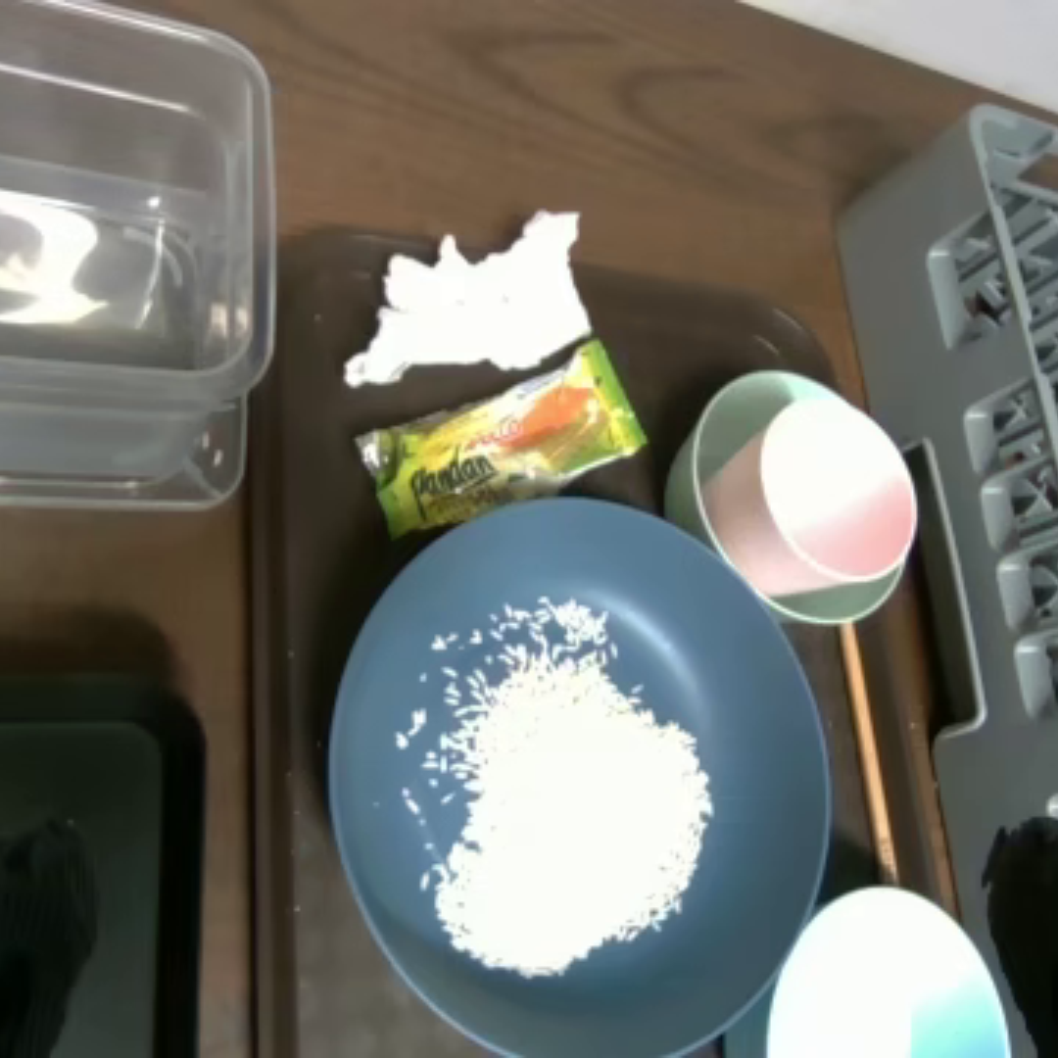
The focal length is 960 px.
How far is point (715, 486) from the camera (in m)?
0.41
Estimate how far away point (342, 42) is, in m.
0.47
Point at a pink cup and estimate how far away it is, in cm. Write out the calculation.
Pixel: (812, 509)
Opposite edges: (744, 577), (890, 441)
Span in the image = sqrt((890 - 744)**2 + (577 - 441)**2) = 200 px
Actual span ~ 8.4 cm
Distance = focal length * actual span / span in the image = 960 * 8.4 / 200 = 40.3 cm
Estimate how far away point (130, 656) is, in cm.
33.9
